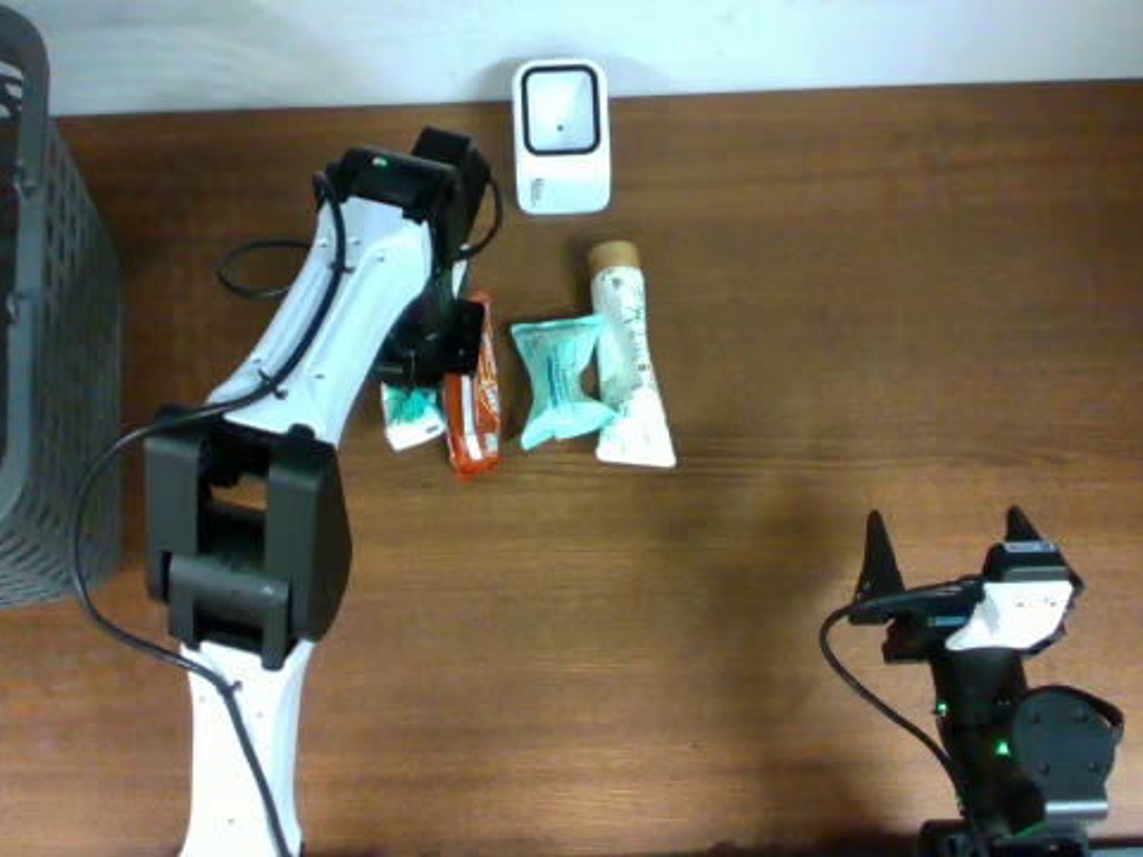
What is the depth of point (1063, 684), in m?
0.614
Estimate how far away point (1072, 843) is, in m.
0.661
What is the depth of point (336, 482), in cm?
54.4
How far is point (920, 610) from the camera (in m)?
0.702
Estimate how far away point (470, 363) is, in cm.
81.5
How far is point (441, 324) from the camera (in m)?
0.783
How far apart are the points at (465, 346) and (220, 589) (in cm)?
31.7
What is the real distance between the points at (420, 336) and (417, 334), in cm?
0.4
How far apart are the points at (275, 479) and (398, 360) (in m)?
0.299
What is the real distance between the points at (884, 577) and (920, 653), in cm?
6.5
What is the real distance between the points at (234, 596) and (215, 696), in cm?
7.5
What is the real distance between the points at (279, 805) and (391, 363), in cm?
31.8
